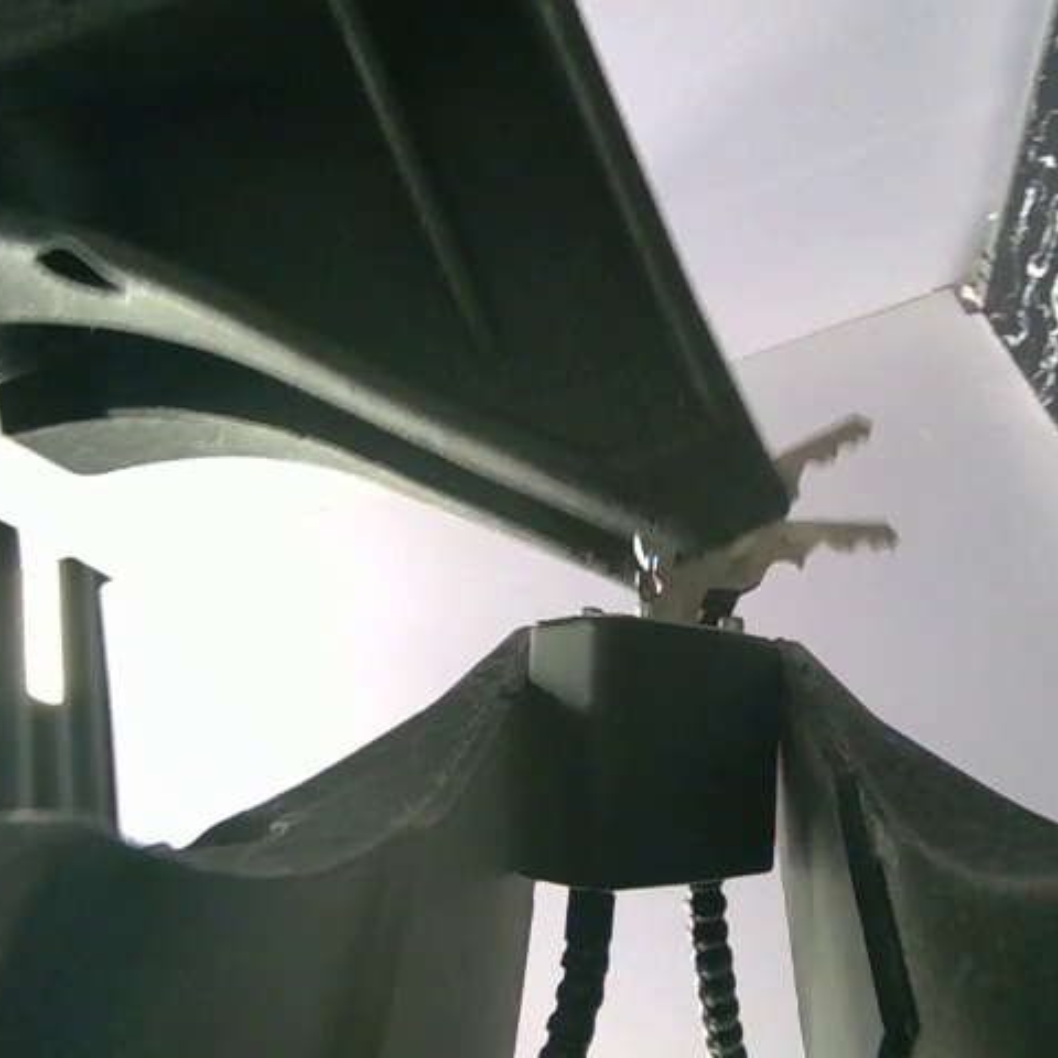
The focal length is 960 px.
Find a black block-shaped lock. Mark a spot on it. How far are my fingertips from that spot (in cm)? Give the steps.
Where the fingertips would meet: pixel (657, 651), depth ~ 14.9 cm
Black block-shaped lock: pixel (646, 726), depth ~ 11.3 cm
Forward = object depth - fingertip depth = 11.3 - 14.9 = -3.6 cm
Right of the fingertips ~ -0.1 cm
Down from the fingertips ~ 0.5 cm
Straight-line distance = sqrt(forward**2 + right**2 + down**2) = sqrt((-3.6)**2 + (-0.1)**2 + 0.5**2) = 3.6 cm
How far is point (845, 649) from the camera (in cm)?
87.5
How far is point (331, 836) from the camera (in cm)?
7.1
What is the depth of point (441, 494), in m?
0.141
